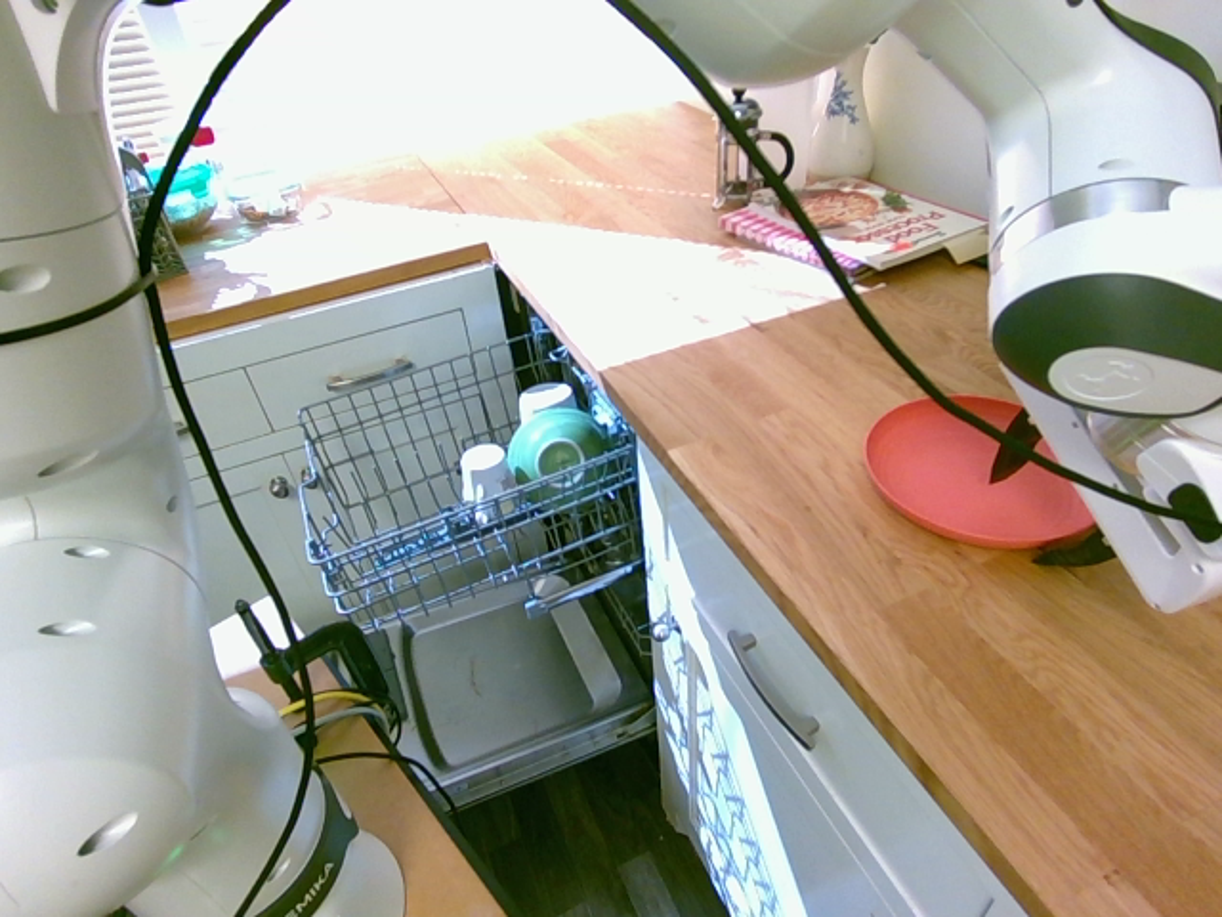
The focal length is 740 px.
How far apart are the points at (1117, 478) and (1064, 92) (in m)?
0.230
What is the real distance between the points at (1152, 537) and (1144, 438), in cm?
7.9
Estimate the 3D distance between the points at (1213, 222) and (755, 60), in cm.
20.1
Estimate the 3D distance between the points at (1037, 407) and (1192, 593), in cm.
14.4
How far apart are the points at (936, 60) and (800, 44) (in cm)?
16.1
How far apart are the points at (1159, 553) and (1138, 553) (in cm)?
1.5
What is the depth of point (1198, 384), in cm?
31.5
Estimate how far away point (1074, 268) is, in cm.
30.6
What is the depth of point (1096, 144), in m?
0.325
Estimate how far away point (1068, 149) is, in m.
0.333
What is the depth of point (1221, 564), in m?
0.390
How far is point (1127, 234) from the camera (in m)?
0.299
